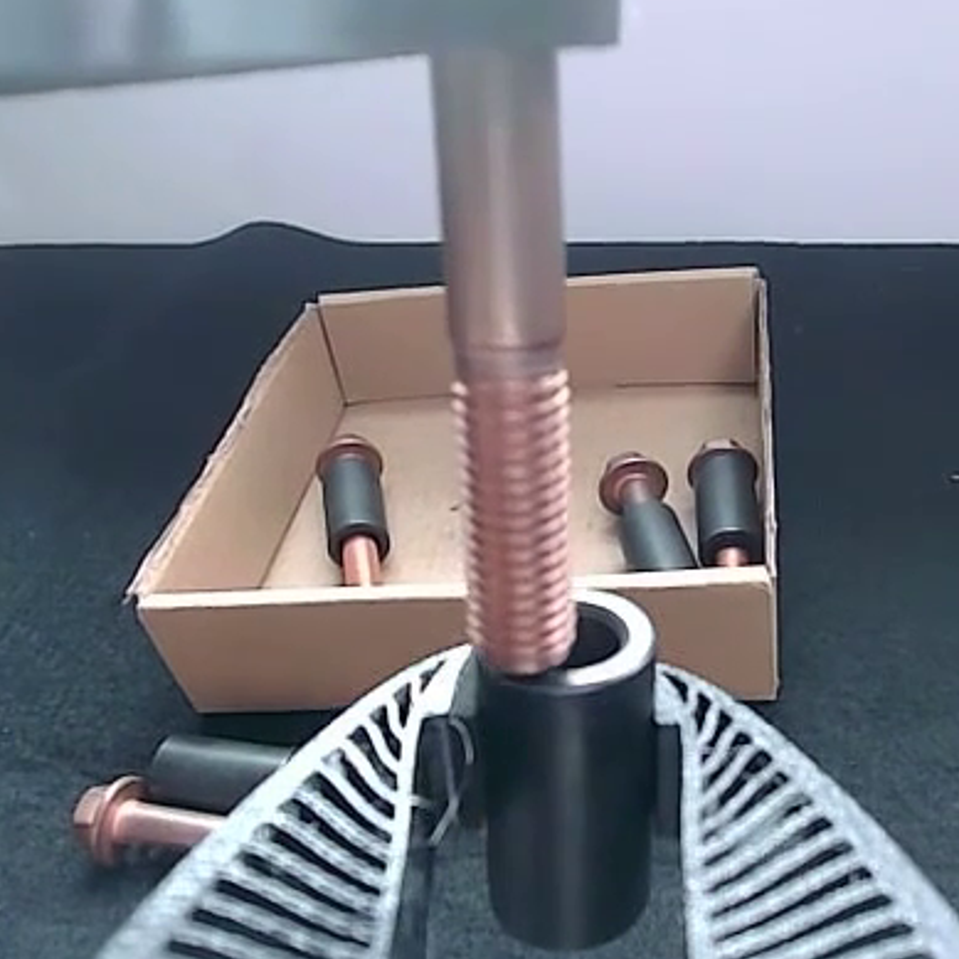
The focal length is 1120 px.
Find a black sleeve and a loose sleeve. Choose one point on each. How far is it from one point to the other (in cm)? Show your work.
Black sleeve: pixel (565, 799), depth: about 11.6 cm
Loose sleeve: pixel (215, 770), depth: about 26.4 cm
Offset across the image: about 9.2 cm
Depth offset = 26.4 - 11.6 = 14.8 cm
Straight-line distance = sqrt(offset across the image^2 + depth offset^2) = sqrt(9.2^2 + 14.8^2) = 17.4 cm
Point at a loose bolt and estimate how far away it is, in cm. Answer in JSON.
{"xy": [126, 814], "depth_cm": 26.4}
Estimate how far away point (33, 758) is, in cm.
30.3
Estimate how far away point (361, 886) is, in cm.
9.6
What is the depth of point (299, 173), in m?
0.506
